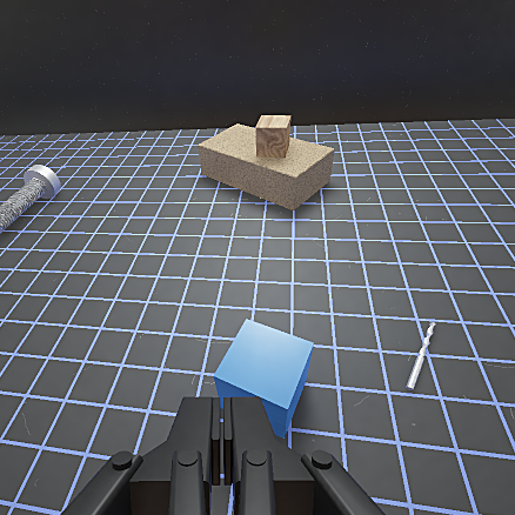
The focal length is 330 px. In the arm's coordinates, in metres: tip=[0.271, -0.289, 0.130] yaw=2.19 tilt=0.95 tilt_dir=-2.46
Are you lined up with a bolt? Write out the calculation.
Bolt: at (24, 198)
Spot straight below the gripper: (237, 484)
Error right in the picture ≈ -0.226 m
Error up in the picture ≈ 0.277 m
Picture right, in the arm's axes = (cos(yaw), sin(yaw)) = (cos(2.19), sin(2.19)) = (-0.580, 0.814)
Picture up, in the arm's axes = (-sin(yaw), cos(yaw)) = (-0.814, -0.580)
Move = error right * picture right + error up * picture up = -0.226 * (-0.580, 0.814) + 0.277 * (-0.814, -0.580) = (-0.094, -0.345) m
New position = tip + move = (0.271, -0.289) + (-0.094, -0.345) = (0.177, -0.634) m
Distance to move = sqrt((-0.094)^2 + (-0.345)^2) = 0.358 m
Lined up (within 0.02 m)? 0.358 >= 0.02, so no
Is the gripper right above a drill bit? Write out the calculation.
Drill bit: at (420, 359)
Spot straight below the gripper: (237, 484)
Error right in the picture ≈ 0.119 m
Error up in the picture ≈ 0.067 m
Picture right, in the arm's axes = (cos(yaw), sin(yaw)) = (cos(2.19), sin(2.19)) = (-0.580, 0.814)
Picture up, in the arm's axes = (-sin(yaw), cos(yaw)) = (-0.814, -0.580)
Move = error right * picture right + error up * picture up = 0.119 * (-0.580, 0.814) + 0.067 * (-0.814, -0.580) = (-0.124, 0.058) m
New position = tip + move = (0.271, -0.289) + (-0.124, 0.058) = (0.147, -0.231) m
Distance to move = sqrt((-0.124)^2 + 0.058^2) = 0.137 m
Lined up (within 0.02 m)? 0.137 >= 0.02, so no
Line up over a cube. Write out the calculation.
Cube: at (266, 370)
Spot straight below the gripper: (237, 484)
Error right in the picture ≈ 0.019 m
Error up in the picture ≈ 0.043 m
Picture right, in the arm's axes = (cos(yaw), sin(yaw)) = (cos(2.19), sin(2.19)) = (-0.580, 0.814)
Picture up, in the arm's axes = (-sin(yaw), cos(yaw)) = (-0.814, -0.580)
Move = error right * picture right + error up * picture up = 0.019 * (-0.580, 0.814) + 0.043 * (-0.814, -0.580) = (-0.046, -0.009) m
New position = tip + move = (0.271, -0.289) + (-0.046, -0.009) = (0.225, -0.298) m
Distance to move = sqrt((-0.046)^2 + (-0.009)^2) = 0.047 m
Lined up before the move (within 0.02 m)? 0.047 >= 0.02, so no
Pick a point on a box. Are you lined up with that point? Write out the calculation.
Box: at (266, 173)
Spot straight below the gripper: (237, 484)
Error right in the picture ≈ 0.041 m
Error up in the picture ≈ 0.268 m
Picture right, in the arm's axes = (cos(yaw), sin(yaw)) = (cos(2.19), sin(2.19)) = (-0.580, 0.814)
Picture up, in the arm's axes = (-sin(yaw), cos(yaw)) = (-0.814, -0.580)
Move = error right * picture right + error up * picture up = 0.041 * (-0.580, 0.814) + 0.268 * (-0.814, -0.580) = (-0.242, -0.122) m
New position = tip + move = (0.271, -0.289) + (-0.242, -0.122) = (0.029, -0.411) m
Distance to move = sqrt((-0.242)^2 + (-0.122)^2) = 0.271 m
Lined up (within 0.02 m)? 0.271 >= 0.02, so no
